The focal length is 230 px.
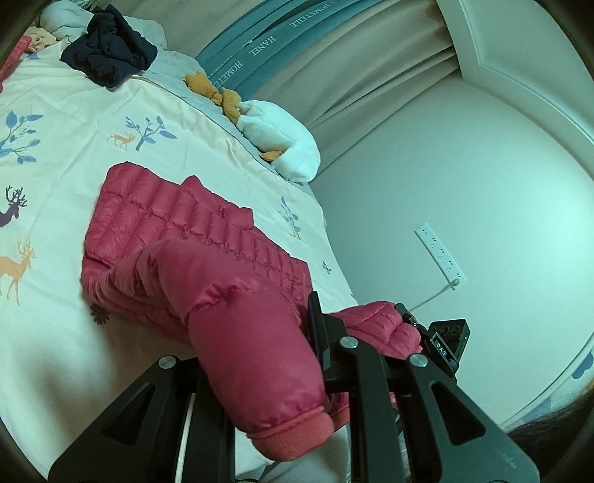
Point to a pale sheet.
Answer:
(74, 156)

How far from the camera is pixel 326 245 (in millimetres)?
1018

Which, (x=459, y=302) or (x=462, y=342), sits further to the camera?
(x=459, y=302)

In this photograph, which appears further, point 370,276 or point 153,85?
point 370,276

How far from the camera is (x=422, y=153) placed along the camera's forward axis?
1.317 meters

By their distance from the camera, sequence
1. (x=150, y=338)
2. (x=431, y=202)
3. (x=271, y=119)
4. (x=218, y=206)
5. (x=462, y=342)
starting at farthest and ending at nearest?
(x=431, y=202), (x=271, y=119), (x=218, y=206), (x=462, y=342), (x=150, y=338)

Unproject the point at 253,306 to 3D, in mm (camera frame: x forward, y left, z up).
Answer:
(73, 14, -21)

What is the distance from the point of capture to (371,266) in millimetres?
1300

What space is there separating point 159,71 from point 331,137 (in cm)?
131.0

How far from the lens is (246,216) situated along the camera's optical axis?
0.512 m

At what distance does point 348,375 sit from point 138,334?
0.781 feet

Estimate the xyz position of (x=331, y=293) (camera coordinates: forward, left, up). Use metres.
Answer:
(0.733, -0.121, -0.166)

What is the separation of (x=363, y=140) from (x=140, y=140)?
1674 millimetres

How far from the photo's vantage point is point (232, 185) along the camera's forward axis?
654 mm

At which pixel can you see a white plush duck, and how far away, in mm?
(282, 145), 906 mm

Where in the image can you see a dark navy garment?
(111, 48)

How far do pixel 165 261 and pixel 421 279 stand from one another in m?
1.260

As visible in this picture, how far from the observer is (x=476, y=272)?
2.970 ft

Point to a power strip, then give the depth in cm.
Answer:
(440, 253), 106.7 cm

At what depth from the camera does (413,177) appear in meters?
1.312

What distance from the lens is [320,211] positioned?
1.097 m
